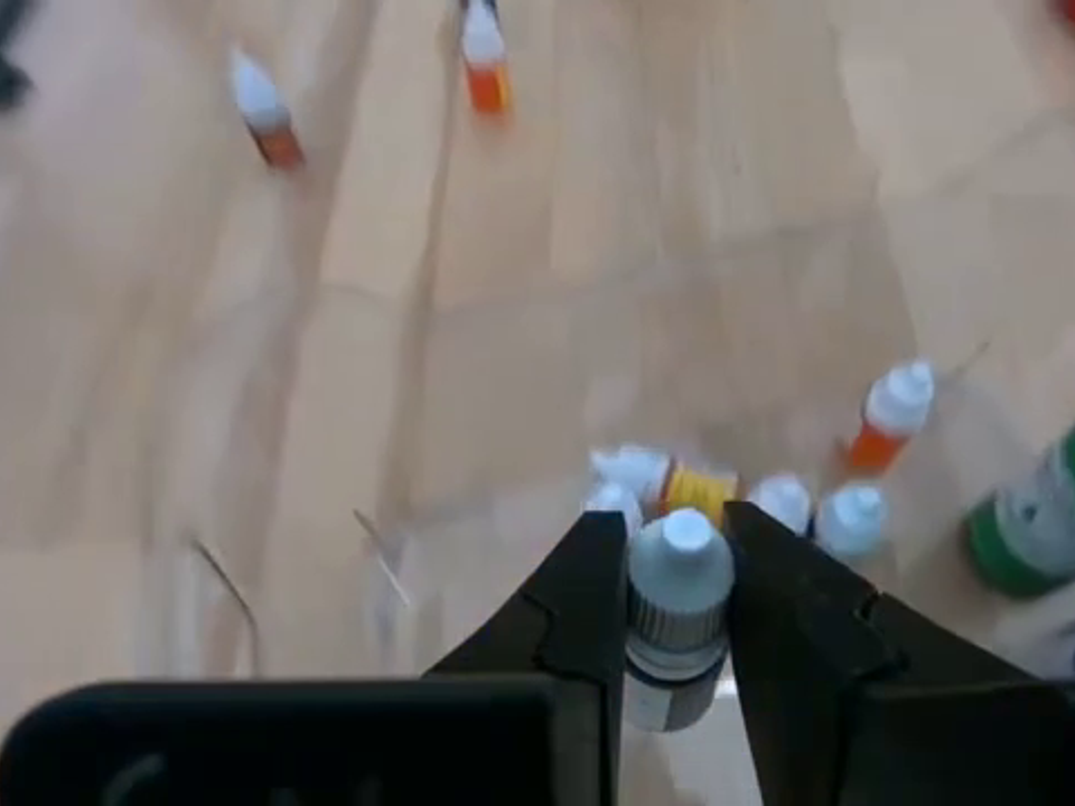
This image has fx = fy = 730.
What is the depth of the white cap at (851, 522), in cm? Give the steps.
Actual size ≈ 1.9 cm
Edges: (816, 522), (883, 522)
Size in pixels = 883 - 816 = 67 px
Depth = focal length * actual size / size in pixels = 730 * 1.9 / 67 = 20.7 cm
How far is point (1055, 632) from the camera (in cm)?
22.1
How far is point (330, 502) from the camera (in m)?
0.241
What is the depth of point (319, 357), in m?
0.270
